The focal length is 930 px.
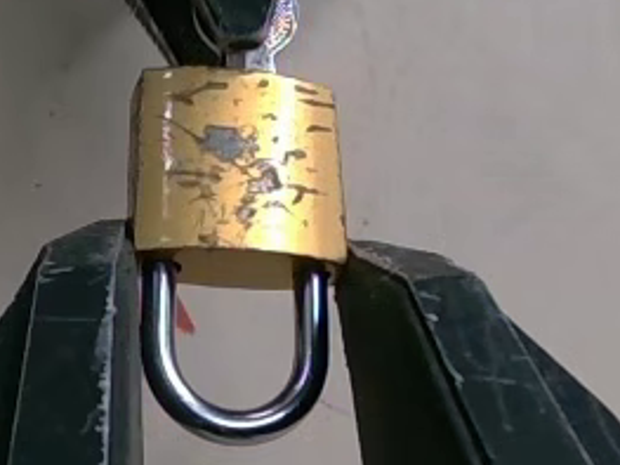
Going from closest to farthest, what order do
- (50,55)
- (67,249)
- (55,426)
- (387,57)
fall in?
(55,426) → (67,249) → (50,55) → (387,57)

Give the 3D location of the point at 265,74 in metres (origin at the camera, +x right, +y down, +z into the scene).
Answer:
(-0.005, -0.019, 0.112)

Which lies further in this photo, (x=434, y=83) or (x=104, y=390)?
(x=434, y=83)

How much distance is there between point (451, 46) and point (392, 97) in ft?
0.115

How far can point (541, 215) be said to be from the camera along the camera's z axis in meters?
0.255

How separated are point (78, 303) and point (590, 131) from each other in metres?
0.231

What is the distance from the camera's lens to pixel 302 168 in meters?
0.109

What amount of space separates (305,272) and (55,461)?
4.9cm

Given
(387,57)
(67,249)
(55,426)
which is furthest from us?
(387,57)

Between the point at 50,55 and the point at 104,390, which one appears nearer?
the point at 104,390

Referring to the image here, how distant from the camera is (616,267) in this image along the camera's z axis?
0.267 metres

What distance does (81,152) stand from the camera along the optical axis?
0.173 meters

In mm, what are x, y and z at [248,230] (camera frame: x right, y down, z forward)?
(-7, 0, 102)

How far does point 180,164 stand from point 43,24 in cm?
9.0

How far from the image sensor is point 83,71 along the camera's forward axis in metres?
0.181

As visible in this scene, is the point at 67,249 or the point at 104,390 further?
the point at 67,249

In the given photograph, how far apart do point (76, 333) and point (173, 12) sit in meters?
0.050

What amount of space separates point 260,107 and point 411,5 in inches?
6.18

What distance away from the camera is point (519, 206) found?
0.251 metres

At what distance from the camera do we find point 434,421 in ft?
0.251

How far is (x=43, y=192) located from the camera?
0.542ft

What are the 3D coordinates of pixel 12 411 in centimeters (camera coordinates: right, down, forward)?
(-2.2, 1.3, 6.8)

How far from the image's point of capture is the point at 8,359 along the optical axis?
0.242 ft
